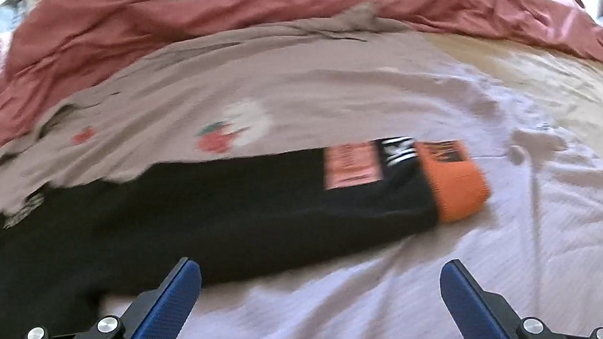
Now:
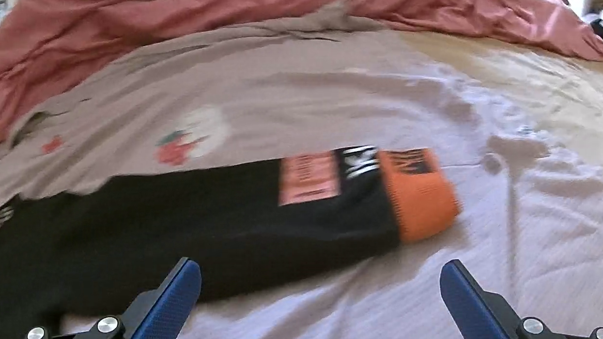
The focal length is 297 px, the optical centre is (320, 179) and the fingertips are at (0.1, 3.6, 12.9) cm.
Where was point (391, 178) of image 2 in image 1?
[428, 165]
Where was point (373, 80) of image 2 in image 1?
[404, 78]
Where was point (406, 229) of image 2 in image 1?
[443, 210]
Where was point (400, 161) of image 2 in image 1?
[435, 151]
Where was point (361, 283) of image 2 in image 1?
[405, 257]
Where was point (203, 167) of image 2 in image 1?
[247, 155]
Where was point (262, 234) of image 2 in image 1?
[309, 215]
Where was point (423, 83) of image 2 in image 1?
[451, 81]
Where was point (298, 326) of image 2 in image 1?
[349, 296]
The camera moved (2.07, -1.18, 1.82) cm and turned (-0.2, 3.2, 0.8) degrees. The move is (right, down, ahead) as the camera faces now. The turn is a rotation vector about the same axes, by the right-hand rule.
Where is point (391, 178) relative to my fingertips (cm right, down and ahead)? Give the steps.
Match in image 1: (428, 165)
Lens distortion: too large to triangulate
Estimated depth ≈ 20.3 cm
Right of the camera = (x − centre x) × depth ÷ focal length = (391 − 320) × 20.3 ÷ 297 = 4.9 cm
Down from the camera = (y − centre y) × depth ÷ focal length = (178 − 179) × 20.3 ÷ 297 = -0.1 cm
From the fingertips = (right, down, depth) − fingertips = (4.9, -0.1, 20.3) − (0.1, 3.6, 12.9) = (4.8, -3.7, 7.4) cm
Between the fingers? no
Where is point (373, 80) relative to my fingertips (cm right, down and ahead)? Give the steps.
Match in image 1: (404, 78)
Lens distortion: too large to triangulate
Estimated depth ≈ 32.0 cm
Right of the camera ≈ 6.0 cm
Down from the camera ≈ -11.3 cm
From the fingertips = (right, down, depth) − fingertips = (6.0, -11.3, 32.0) − (0.1, 3.6, 12.9) = (5.9, -14.9, 19.1) cm
Between the fingers? no
